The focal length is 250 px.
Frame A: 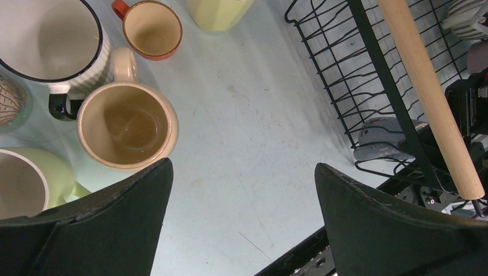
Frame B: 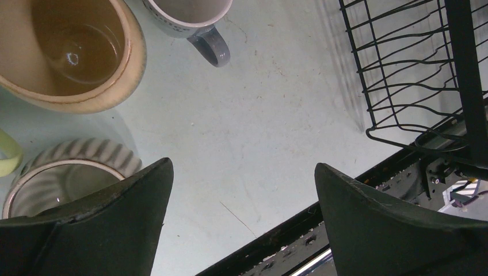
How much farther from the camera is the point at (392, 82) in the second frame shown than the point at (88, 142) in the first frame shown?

0.127 m.

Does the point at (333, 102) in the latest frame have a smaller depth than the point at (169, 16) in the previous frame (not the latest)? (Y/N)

N.

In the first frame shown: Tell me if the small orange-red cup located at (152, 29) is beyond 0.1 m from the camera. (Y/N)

Y.

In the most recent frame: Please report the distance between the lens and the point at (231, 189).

0.302 m.

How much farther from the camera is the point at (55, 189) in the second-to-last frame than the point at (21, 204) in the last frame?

0.038 m.

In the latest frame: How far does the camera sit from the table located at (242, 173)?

0.304 m.

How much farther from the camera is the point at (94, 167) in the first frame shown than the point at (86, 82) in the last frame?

0.084 m.

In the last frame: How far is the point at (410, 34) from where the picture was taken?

0.360 m.

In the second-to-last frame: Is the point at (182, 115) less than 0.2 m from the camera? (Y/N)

N.

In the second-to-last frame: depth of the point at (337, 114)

0.420 m.

